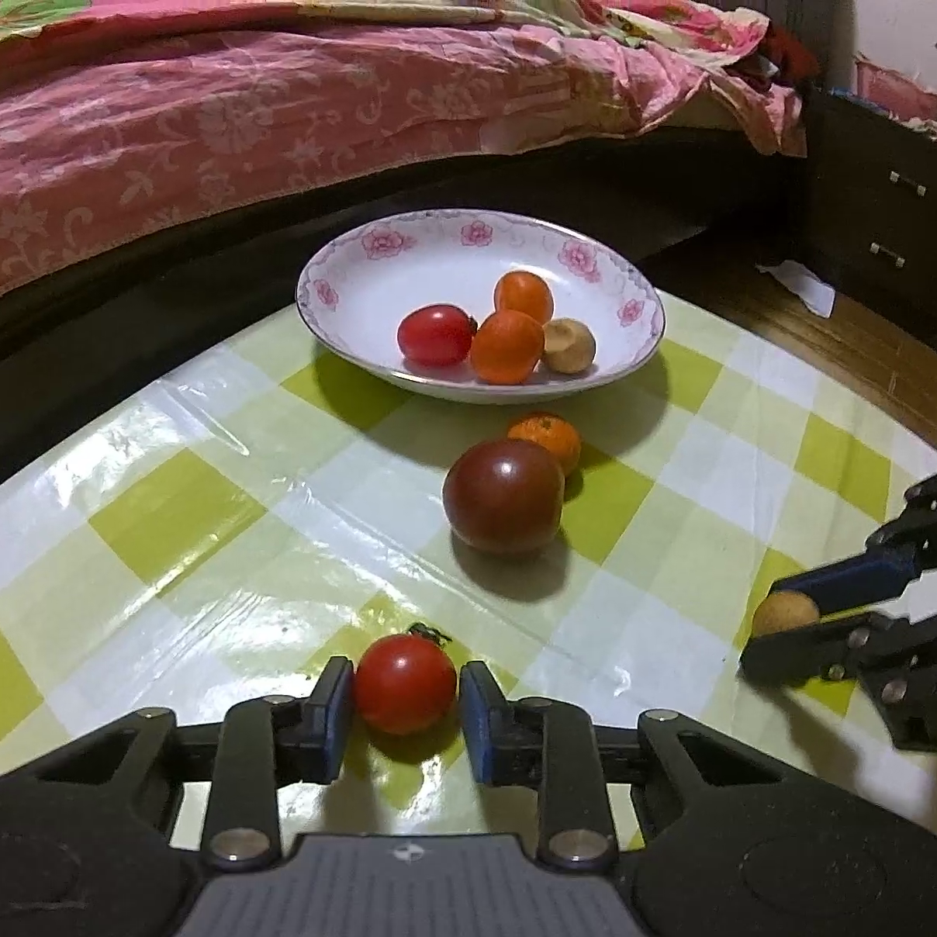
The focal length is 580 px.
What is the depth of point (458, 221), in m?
0.317
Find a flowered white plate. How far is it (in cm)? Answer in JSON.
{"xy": [481, 233], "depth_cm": 31.9}
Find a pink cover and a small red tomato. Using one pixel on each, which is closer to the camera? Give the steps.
Pink cover: at (92, 156), depth ≈ 19.3 cm
Small red tomato: at (405, 683), depth ≈ 14.2 cm
Comparison: 14.2 < 19.3
Answer: small red tomato
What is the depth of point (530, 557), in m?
0.204
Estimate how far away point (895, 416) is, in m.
0.715
